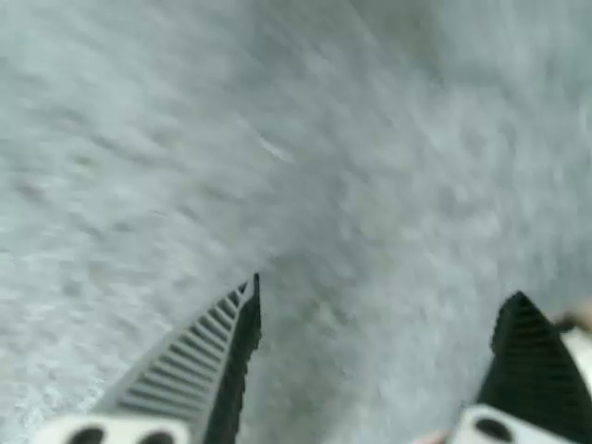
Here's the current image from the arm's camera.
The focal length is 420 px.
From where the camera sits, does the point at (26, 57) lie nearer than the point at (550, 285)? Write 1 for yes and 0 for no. 1
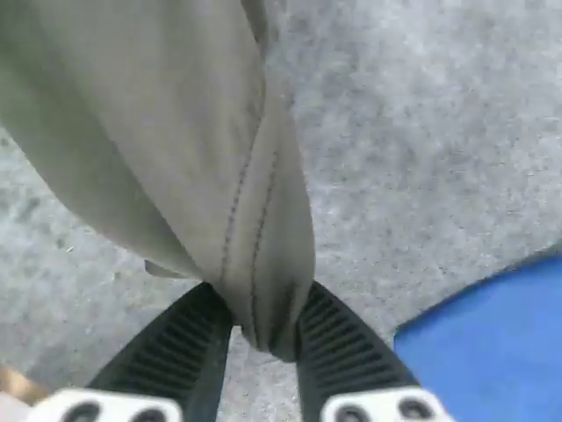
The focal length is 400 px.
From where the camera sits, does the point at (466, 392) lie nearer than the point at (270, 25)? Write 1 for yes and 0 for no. 0
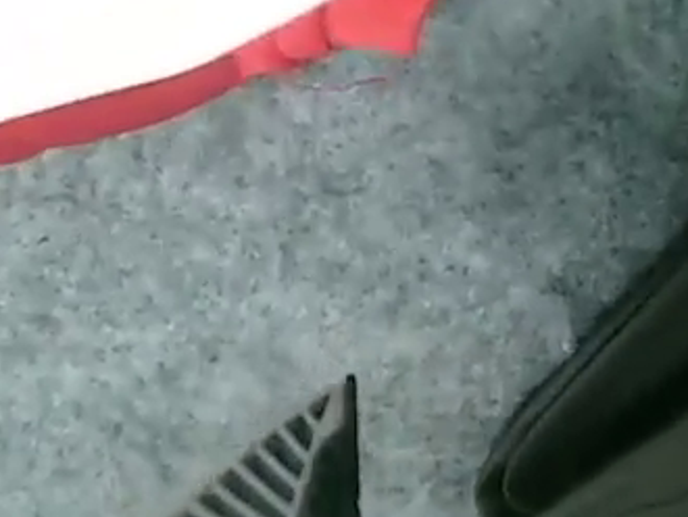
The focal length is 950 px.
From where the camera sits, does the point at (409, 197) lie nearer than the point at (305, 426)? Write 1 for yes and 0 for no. 0
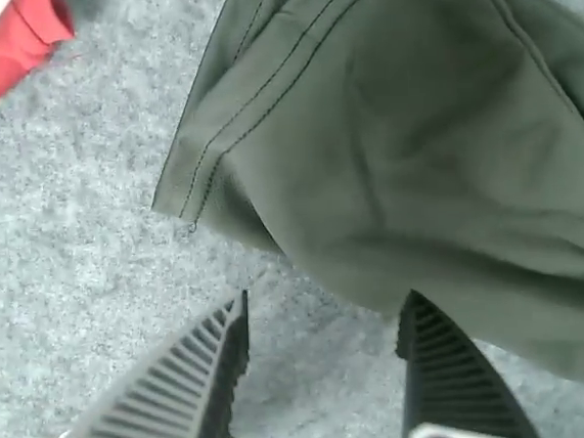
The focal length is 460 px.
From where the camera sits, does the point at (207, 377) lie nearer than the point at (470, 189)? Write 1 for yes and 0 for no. 1
